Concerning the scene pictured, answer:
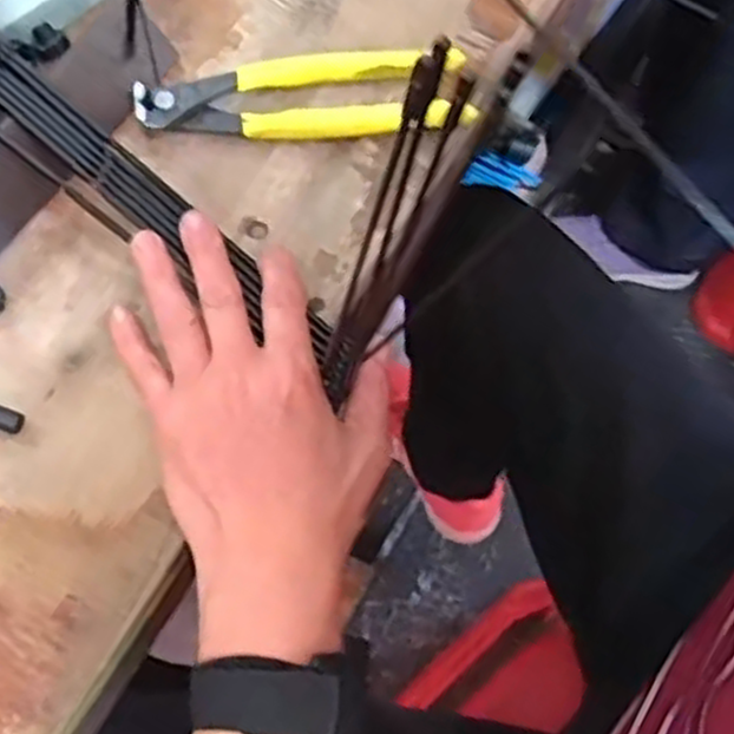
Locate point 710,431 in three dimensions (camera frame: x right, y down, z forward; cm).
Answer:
(20.2, 3.8, 52.2)

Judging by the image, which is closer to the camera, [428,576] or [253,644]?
[253,644]

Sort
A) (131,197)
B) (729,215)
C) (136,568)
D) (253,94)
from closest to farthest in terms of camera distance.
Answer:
(136,568) < (131,197) < (253,94) < (729,215)

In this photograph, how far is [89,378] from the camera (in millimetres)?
407

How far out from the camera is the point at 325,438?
371 mm

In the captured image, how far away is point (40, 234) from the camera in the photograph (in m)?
0.439

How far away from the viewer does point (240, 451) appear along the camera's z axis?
0.360 meters

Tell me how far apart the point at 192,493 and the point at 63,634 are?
7.6cm

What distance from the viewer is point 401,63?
470mm

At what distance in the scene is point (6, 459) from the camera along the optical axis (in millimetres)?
389

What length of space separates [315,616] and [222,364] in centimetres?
11.2

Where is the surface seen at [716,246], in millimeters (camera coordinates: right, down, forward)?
(459, -158, 1176)

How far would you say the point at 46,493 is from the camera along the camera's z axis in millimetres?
383

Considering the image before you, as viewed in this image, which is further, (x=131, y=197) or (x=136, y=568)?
(x=131, y=197)

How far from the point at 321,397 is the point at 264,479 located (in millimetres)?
45

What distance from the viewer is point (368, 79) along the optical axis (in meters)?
0.478

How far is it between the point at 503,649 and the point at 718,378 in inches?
19.77

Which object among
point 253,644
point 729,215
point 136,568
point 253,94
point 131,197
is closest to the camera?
point 253,644

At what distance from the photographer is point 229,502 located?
353mm

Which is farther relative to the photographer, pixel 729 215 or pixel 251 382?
pixel 729 215

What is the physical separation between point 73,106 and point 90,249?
0.069 m

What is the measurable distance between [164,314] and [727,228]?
94.1 cm

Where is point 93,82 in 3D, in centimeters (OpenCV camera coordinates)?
(-13.3, -13.9, 45.0)
